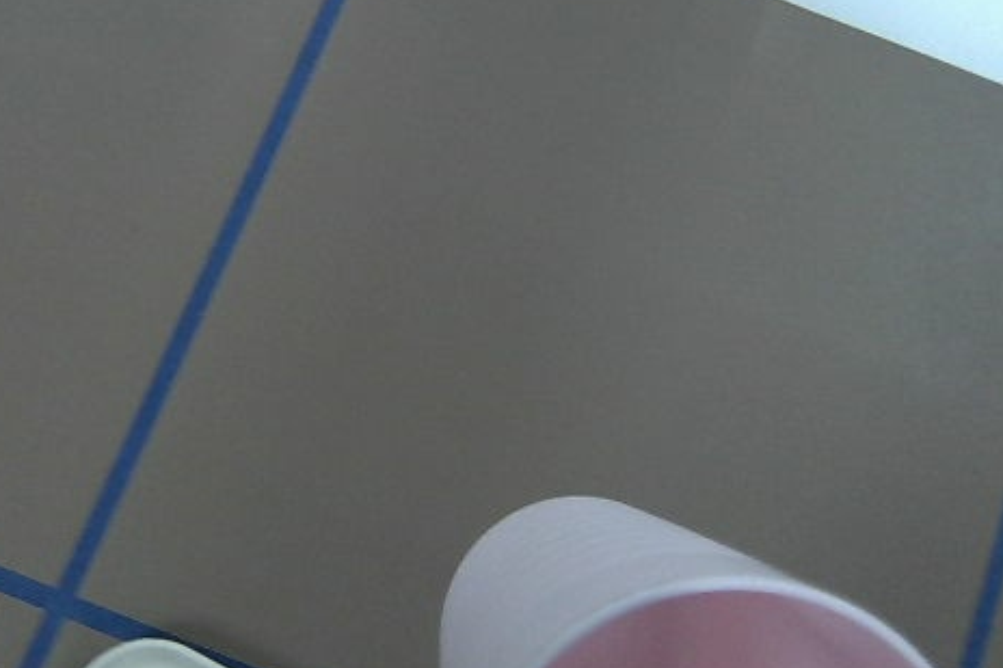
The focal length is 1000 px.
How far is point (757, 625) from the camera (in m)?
0.185
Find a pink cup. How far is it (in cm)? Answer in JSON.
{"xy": [612, 593], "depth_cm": 15.5}
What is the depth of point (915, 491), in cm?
47.7
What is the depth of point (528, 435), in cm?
47.2
